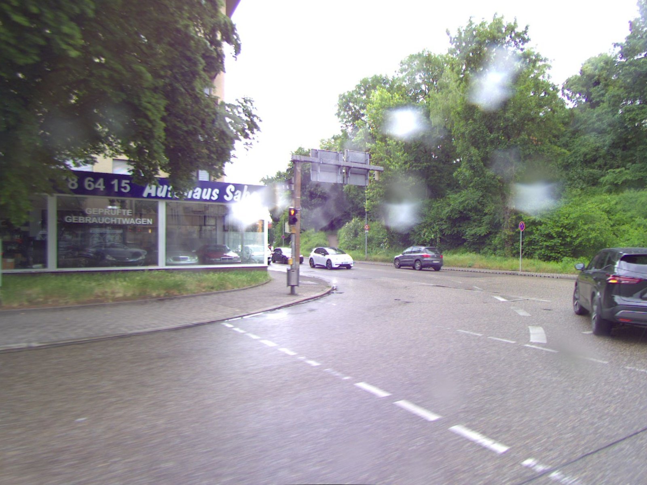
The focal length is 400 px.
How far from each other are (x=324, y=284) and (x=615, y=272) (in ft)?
34.6

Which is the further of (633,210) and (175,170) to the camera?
(633,210)

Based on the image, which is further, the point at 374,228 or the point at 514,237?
the point at 374,228

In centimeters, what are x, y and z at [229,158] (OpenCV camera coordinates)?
(-320, -274, 1363)

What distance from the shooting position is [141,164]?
15084 millimetres

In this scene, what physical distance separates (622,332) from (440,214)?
3106 centimetres

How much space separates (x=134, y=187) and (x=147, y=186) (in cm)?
51

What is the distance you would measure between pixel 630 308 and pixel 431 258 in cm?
2026

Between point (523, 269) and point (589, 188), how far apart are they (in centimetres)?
1665

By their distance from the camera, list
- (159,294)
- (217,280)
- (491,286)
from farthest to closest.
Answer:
(491,286), (217,280), (159,294)

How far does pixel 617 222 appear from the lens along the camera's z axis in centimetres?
2733

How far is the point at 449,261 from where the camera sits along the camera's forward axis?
31845 mm

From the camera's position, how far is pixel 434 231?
37670 millimetres

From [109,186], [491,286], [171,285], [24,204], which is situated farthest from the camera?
[109,186]

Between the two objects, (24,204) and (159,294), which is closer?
(24,204)

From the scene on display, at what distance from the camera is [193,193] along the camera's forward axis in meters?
18.4

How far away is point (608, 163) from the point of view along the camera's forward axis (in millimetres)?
36926

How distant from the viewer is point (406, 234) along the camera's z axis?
136ft

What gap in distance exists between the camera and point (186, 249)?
18436mm

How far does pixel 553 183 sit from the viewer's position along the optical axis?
3877 cm

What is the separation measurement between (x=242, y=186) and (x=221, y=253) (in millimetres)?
3274

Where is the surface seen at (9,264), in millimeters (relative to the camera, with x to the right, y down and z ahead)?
(-11882, 797, 15344)

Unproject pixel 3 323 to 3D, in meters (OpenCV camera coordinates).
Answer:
(-6.06, 1.49, 7.70)
